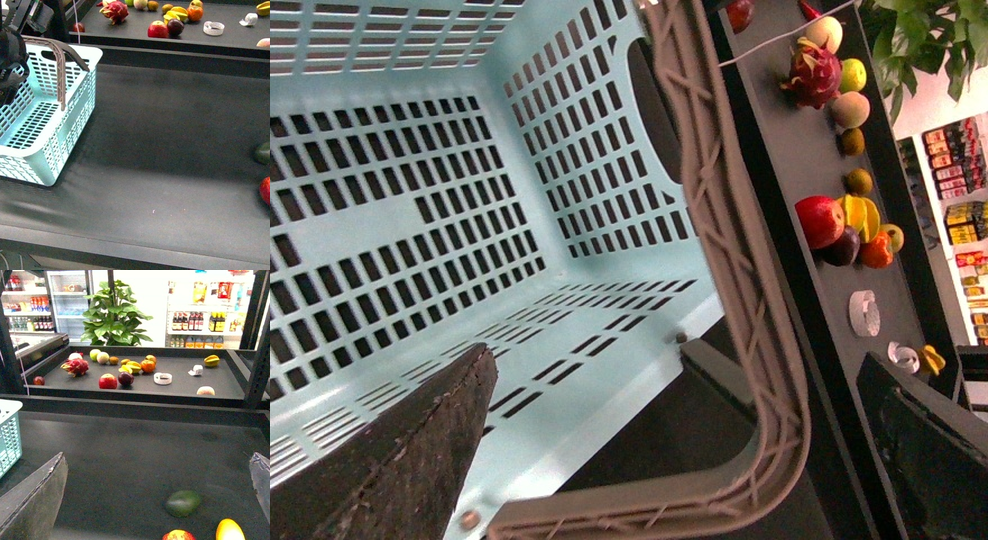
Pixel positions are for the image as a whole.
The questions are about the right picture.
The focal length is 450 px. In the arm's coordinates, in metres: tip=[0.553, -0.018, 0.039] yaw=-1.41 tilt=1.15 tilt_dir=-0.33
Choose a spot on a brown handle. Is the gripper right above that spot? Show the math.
Brown handle: pixel (741, 336)
Where the gripper would land: (313, 420)
Gap right in the image ≈ 0.019 m
Gap up in the image ≈ 0.008 m
Image right, in the arm's axes = (cos(yaw), sin(yaw)) = (cos(-1.41), sin(-1.41)) = (0.160, -0.987)
Image up, in the arm's axes = (-sin(yaw), cos(yaw)) = (0.987, 0.160)
Move = gap right × image right + gap up × image up = 0.019 × (0.160, -0.987) + 0.008 × (0.987, 0.160) = (0.011, -0.017) m
Goal = tip + move = (0.553, -0.018) + (0.011, -0.017) = (0.564, -0.035) m
Length of the move = √(0.011² + (-0.017)²) = 0.02025 m
Lined up (within 0.02 m)? 0.02025 ≥ 0.02, so no
